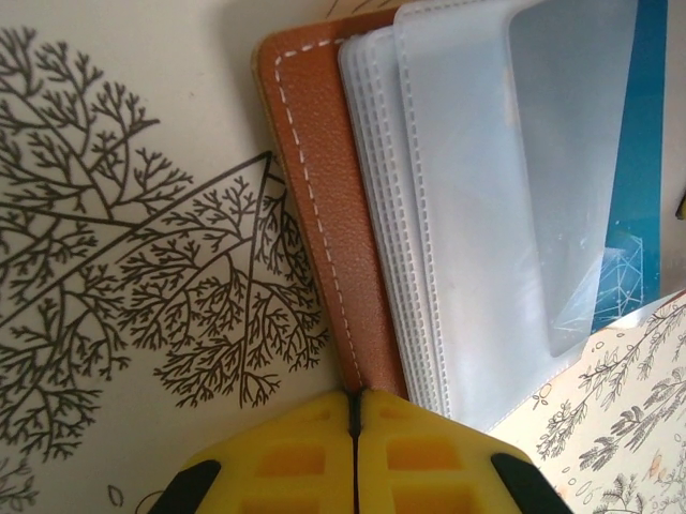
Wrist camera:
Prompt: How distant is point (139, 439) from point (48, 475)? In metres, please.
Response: Around 0.013 m, point to point.

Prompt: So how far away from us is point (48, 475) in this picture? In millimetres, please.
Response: About 66 mm.

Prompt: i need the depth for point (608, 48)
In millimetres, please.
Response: Point (608, 48) sits about 95 mm away.

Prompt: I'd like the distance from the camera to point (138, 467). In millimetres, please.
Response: About 73 mm.

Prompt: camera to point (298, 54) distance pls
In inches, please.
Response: It's roughly 2.4 in from the lens.

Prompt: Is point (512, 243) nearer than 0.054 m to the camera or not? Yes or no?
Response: no

